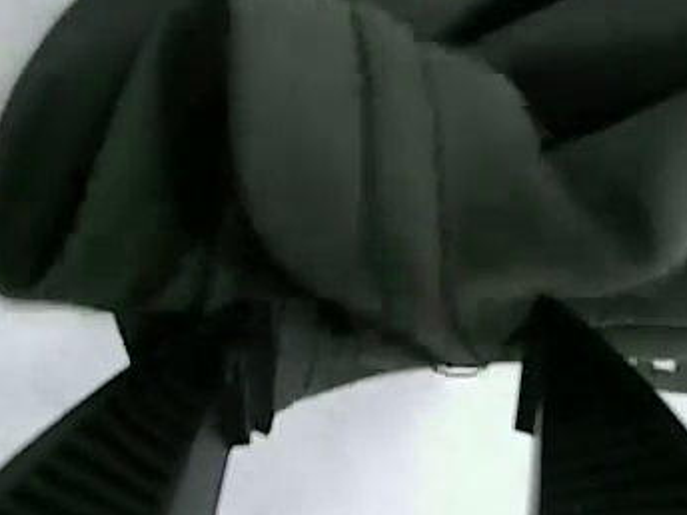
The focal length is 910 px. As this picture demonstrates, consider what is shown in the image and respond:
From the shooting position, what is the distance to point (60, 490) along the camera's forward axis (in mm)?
93

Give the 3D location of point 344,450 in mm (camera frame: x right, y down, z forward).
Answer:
(0, 33, 159)

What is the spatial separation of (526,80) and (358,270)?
33 millimetres

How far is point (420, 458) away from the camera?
6.34 inches

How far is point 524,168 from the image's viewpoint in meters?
0.12

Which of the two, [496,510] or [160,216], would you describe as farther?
[496,510]

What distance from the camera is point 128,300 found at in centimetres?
12.7

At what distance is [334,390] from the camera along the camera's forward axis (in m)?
0.15

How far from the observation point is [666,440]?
0.10 meters

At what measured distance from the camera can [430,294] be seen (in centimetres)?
12.3

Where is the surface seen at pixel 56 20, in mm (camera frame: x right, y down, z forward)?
(-37, -31, 114)

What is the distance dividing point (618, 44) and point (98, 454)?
78 millimetres

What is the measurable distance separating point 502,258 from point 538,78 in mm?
24

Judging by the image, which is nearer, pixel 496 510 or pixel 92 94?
pixel 92 94

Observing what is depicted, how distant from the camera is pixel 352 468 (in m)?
0.16

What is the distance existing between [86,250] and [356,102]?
0.137 feet

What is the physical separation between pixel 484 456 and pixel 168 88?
8.7 cm

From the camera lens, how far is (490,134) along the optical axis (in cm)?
11.5

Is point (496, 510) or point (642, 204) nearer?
point (642, 204)

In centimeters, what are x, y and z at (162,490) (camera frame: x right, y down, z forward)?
(-1.9, 2.4, 9.5)
